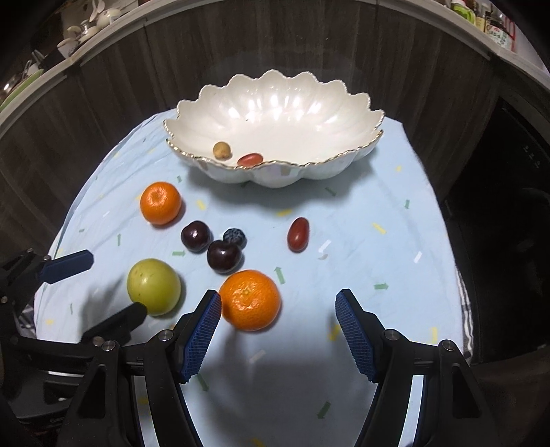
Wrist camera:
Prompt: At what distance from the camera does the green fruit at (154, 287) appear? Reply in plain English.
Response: The green fruit at (154, 287) has a depth from the camera of 0.14 m.

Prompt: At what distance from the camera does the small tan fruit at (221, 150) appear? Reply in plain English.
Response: The small tan fruit at (221, 150) has a depth from the camera of 0.24 m.

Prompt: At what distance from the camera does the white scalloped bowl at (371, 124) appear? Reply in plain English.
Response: The white scalloped bowl at (371, 124) has a depth from the camera of 0.22 m.

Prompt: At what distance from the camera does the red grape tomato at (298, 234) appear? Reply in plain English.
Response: The red grape tomato at (298, 234) has a depth from the camera of 0.18 m.

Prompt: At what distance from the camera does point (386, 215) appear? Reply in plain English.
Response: Point (386, 215) has a depth from the camera of 0.21 m.

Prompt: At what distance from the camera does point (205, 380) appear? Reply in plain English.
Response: Point (205, 380) has a depth from the camera of 0.13 m.

